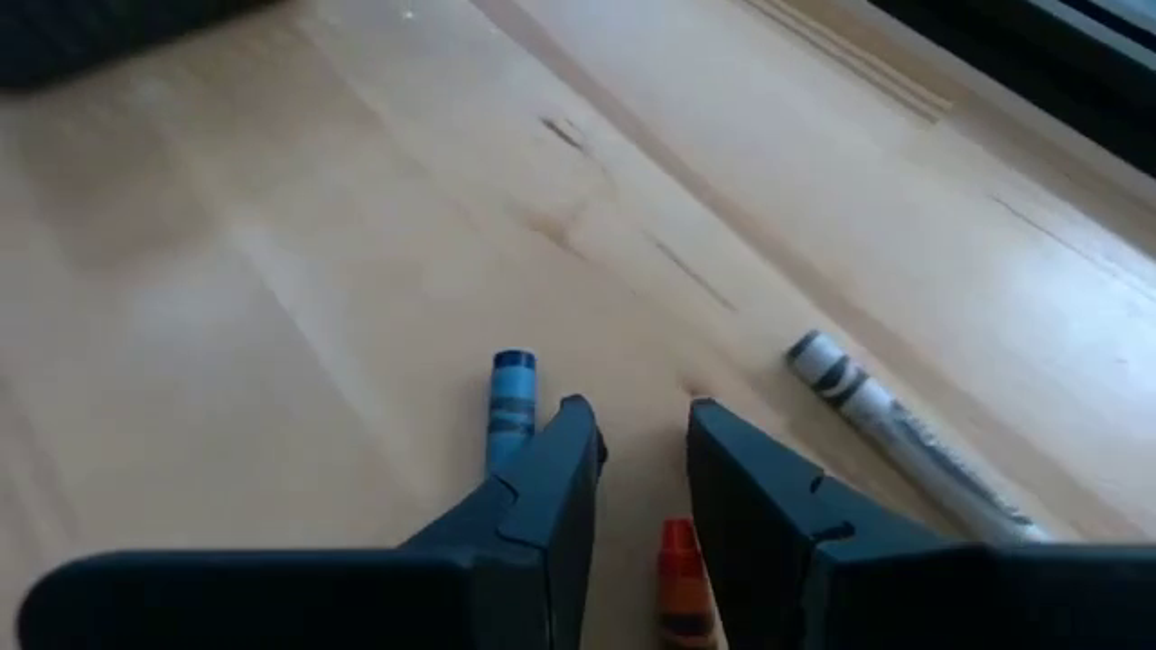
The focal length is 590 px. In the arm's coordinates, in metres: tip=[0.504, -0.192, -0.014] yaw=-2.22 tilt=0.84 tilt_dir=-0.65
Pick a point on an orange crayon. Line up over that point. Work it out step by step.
Orange crayon: at (678, 576)
Where the gripper would land: (645, 425)
Error right in the image ~ 0.003 m
Error up in the image ~ -0.027 m
Image right, in the arm's axes = (cos(yaw), sin(yaw)) = (cos(-2.22), sin(-2.22)) = (-0.605, -0.797)
Image up, in the arm's axes = (-sin(yaw), cos(yaw)) = (0.797, -0.605)
Move = error right * image right + error up * image up = 0.003 * (-0.605, -0.797) + (-0.027) * (0.797, -0.605) = (-0.023, 0.014) m
Target = tip + move = (0.504, -0.192) + (-0.023, 0.014) = (0.481, -0.178) m
Length of the move = sqrt((-0.023)**2 + 0.014**2) = 0.027 m
Already lined up (within 0.02 m)? 0.027 >= 0.02, so no
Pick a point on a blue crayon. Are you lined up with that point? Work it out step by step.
Blue crayon: at (512, 401)
Where the gripper would land: (645, 425)
Error right in the image ~ -0.022 m
Error up in the image ~ -0.002 m
Image right, in the arm's axes = (cos(yaw), sin(yaw)) = (cos(-2.22), sin(-2.22)) = (-0.605, -0.797)
Image up, in the arm's axes = (-sin(yaw), cos(yaw)) = (0.797, -0.605)
Move = error right * image right + error up * image up = -0.022 * (-0.605, -0.797) + (-0.002) * (0.797, -0.605) = (0.012, 0.019) m
Target = tip + move = (0.504, -0.192) + (0.012, 0.019) = (0.516, -0.173) m
Length of the move = sqrt(0.012**2 + 0.019**2) = 0.022 m
Lined up (within 0.02 m)? 0.022 >= 0.02, so no
